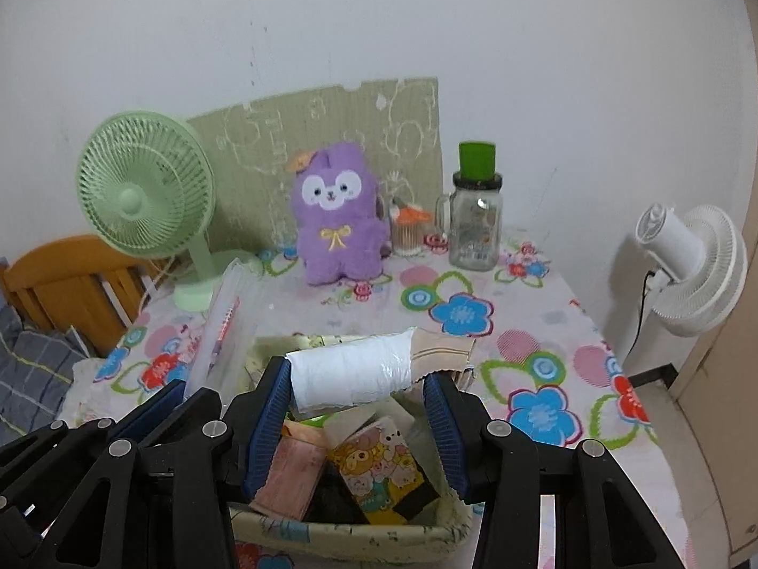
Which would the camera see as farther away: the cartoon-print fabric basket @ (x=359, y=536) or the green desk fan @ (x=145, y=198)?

the green desk fan

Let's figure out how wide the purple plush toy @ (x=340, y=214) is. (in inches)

~5 inches

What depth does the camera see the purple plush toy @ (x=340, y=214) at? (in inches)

~18 inches

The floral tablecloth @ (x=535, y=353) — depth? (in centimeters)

~32 centimeters

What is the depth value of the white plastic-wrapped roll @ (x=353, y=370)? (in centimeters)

~12 centimeters

